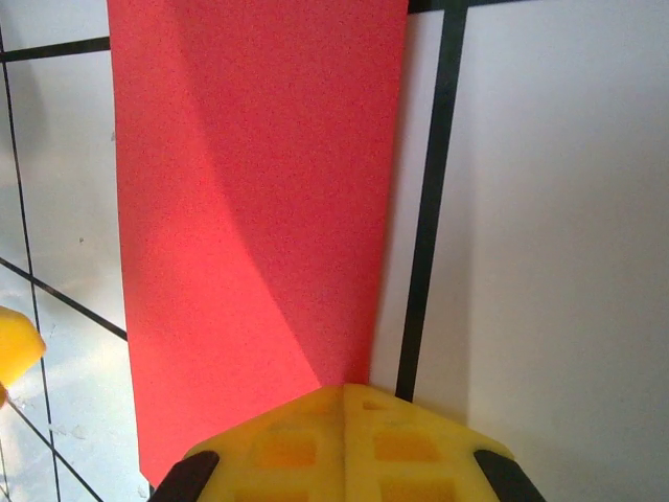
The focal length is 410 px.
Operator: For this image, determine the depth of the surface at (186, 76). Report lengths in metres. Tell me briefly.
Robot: 0.105 m from the camera.
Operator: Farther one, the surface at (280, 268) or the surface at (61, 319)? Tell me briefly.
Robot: The surface at (61, 319), it's more distant.
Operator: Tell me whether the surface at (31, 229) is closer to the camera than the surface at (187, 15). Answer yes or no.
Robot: no
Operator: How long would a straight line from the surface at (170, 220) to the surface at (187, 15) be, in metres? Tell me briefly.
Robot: About 0.054 m apart.
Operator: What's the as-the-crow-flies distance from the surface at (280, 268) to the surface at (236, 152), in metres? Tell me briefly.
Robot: I get 0.030 m.
